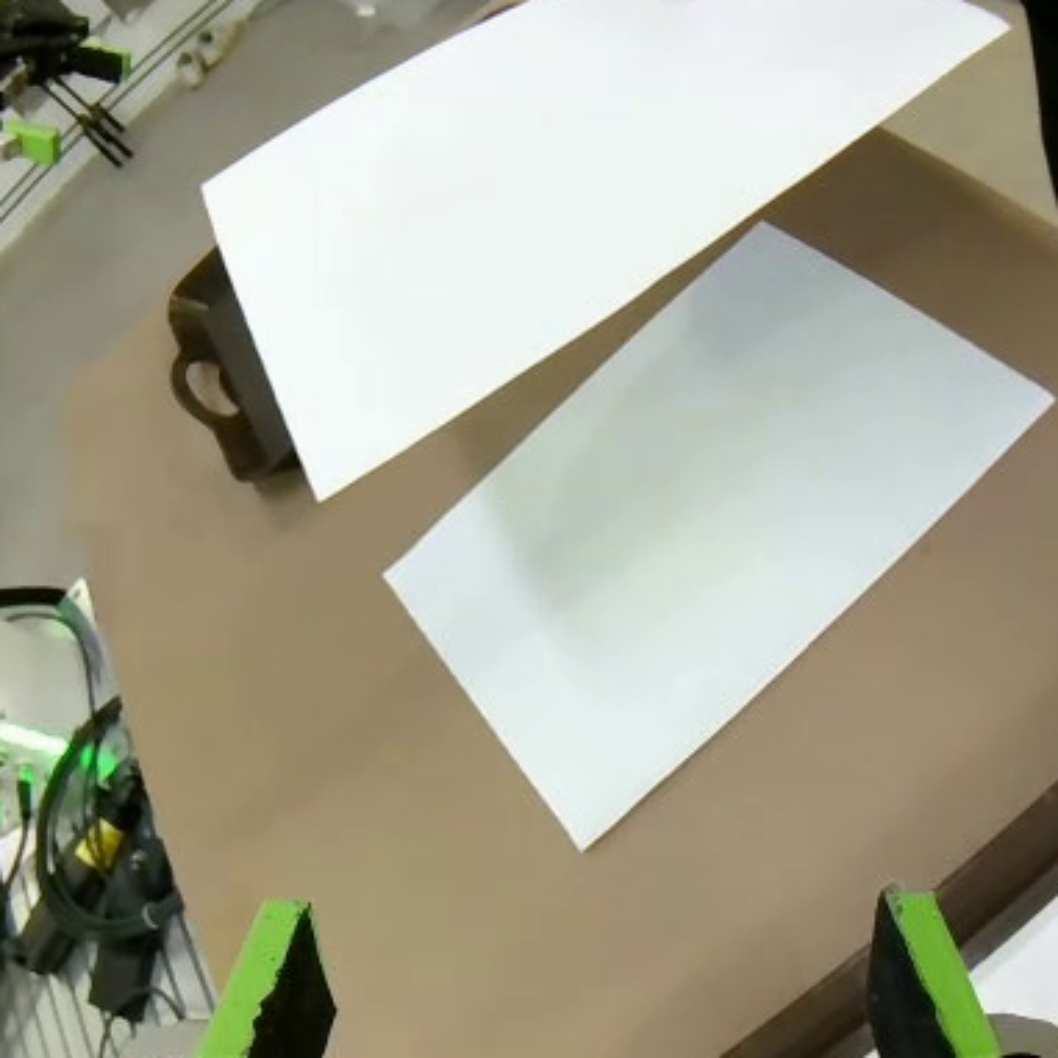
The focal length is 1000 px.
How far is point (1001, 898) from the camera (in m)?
0.34
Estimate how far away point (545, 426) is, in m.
0.54
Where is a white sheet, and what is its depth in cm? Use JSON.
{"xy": [792, 420], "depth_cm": 47.4}
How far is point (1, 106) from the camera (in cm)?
47.3
